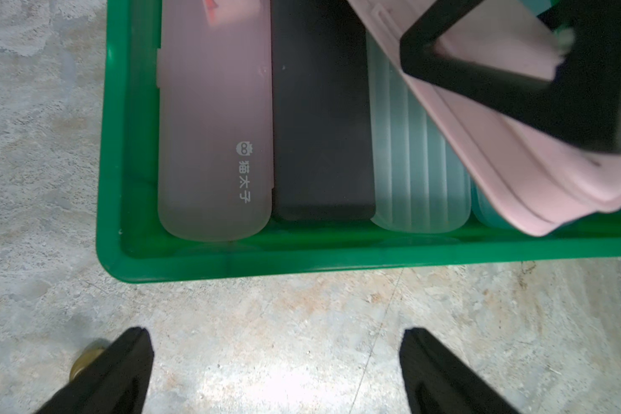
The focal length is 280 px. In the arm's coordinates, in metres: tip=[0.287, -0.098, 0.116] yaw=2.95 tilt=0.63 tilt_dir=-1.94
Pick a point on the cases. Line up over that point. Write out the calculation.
Cases: pixel (416, 168)
Spot straight below the gripper: (258, 279)
Error right in the image ≈ 0.111 m
Error up in the image ≈ 0.073 m
Image right, in the arm's axes = (cos(yaw), sin(yaw)) = (cos(2.95), sin(2.95)) = (-0.982, 0.190)
Image up, in the arm's axes = (-sin(yaw), cos(yaw)) = (-0.190, -0.982)
Move = error right * image right + error up * image up = 0.111 * (-0.982, 0.190) + 0.073 * (-0.190, -0.982) = (-0.123, -0.051) m
Goal = tip + move = (0.287, -0.098) + (-0.123, -0.051) = (0.164, -0.149) m
Length of the move = sqrt((-0.123)^2 + (-0.051)^2) = 0.133 m
Lined up already (within 0.02 m)? 0.133 >= 0.02, so no
